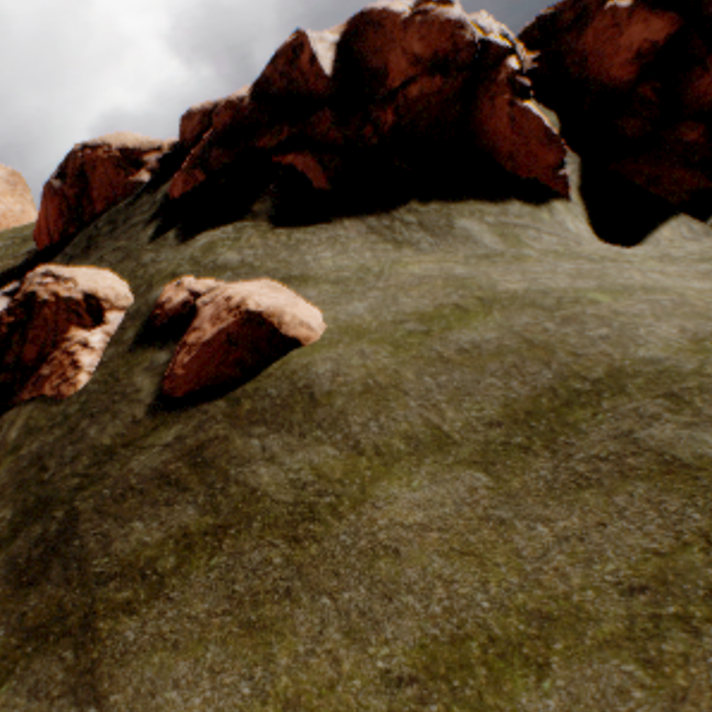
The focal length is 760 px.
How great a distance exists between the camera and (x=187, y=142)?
28504 mm

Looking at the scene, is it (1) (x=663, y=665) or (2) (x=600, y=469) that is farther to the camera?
(2) (x=600, y=469)

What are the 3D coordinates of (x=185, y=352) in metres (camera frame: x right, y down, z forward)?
(-3.19, 0.01, 14.26)

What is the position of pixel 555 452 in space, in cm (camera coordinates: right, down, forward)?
(285, 145, 1107)

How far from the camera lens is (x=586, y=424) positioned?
37.6 feet

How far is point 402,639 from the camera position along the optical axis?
854 centimetres

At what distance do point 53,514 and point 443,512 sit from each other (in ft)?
21.0

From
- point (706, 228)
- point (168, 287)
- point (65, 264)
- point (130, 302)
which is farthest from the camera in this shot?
point (65, 264)

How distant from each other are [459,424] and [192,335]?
18.8 feet

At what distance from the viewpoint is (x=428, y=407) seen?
1207cm

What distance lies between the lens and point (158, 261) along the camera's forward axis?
1988 centimetres

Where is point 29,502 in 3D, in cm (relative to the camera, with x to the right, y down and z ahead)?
(-573, 259, 1288)

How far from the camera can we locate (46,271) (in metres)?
19.2

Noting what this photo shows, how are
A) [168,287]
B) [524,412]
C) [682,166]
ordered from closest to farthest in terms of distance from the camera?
1. [524,412]
2. [168,287]
3. [682,166]

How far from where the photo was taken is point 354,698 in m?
7.91

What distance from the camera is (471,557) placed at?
375 inches

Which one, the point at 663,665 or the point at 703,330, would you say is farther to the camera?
the point at 703,330

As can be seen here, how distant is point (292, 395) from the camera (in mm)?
12552

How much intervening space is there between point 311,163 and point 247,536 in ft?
43.8

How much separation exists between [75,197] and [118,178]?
6.23 feet

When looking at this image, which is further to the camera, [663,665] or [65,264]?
[65,264]

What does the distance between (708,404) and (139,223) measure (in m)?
18.1

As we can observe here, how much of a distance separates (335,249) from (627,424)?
9125 millimetres
